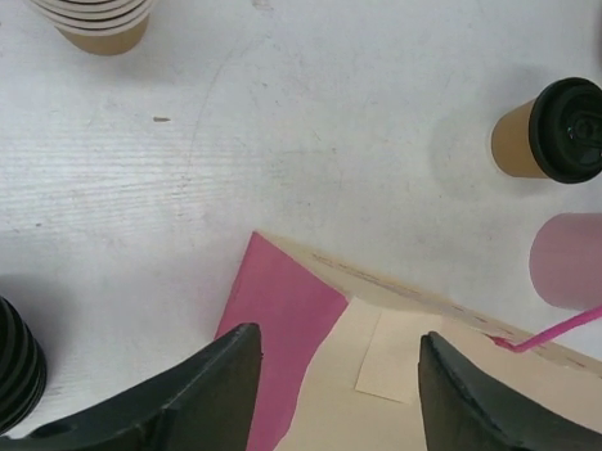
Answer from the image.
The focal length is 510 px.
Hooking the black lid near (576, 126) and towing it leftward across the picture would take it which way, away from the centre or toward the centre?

toward the centre

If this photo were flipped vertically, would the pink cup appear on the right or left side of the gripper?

right

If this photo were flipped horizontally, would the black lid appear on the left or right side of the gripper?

left

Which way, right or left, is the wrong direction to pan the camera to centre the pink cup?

left

